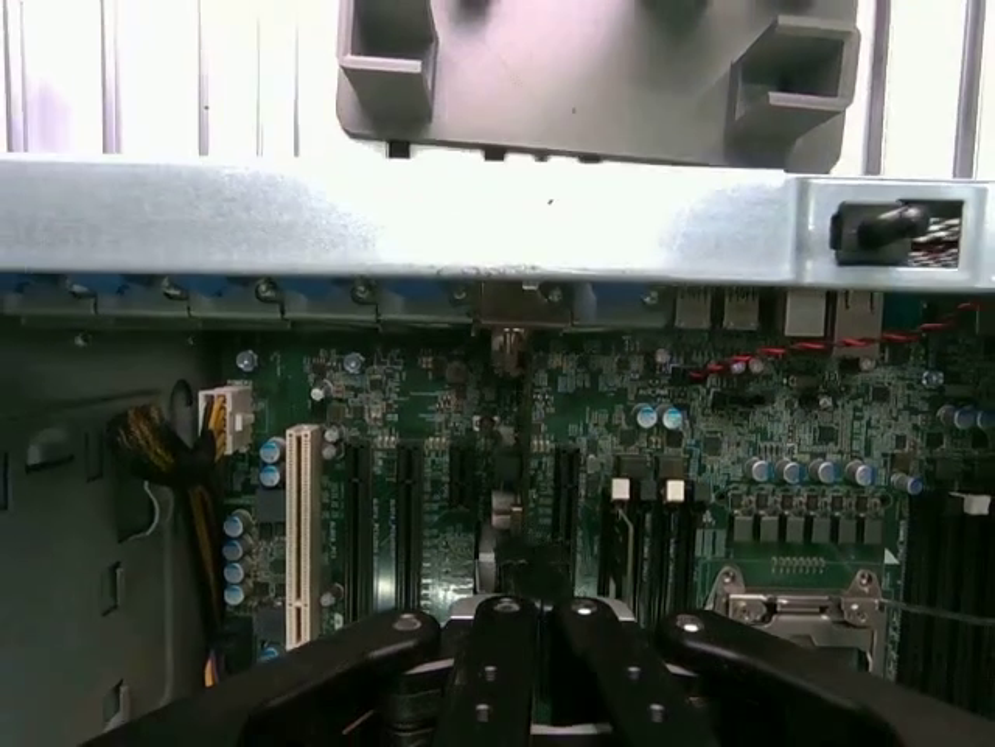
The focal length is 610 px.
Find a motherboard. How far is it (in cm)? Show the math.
Pixel: (731, 462)
Opposite edges: (227, 475), (968, 486)
Size in the image = sqrt((968 - 227)^2 + (486 - 475)^2) = 741 px
Actual size: about 29.4 cm
Distance from the camera = focal length * actual size / size in the image = 610 * 29.4 / 741 = 24.2 cm
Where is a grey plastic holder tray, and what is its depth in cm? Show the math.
Pixel: (672, 81)
Opposite edges: (339, 86), (852, 86)
Size in the image = 852 - 339 = 513 px
Actual size: about 19.1 cm
Distance from the camera = focal length * actual size / size in the image = 610 * 19.1 / 513 = 22.7 cm
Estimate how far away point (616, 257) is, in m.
0.089
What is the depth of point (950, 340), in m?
0.241
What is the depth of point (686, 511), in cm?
23.7
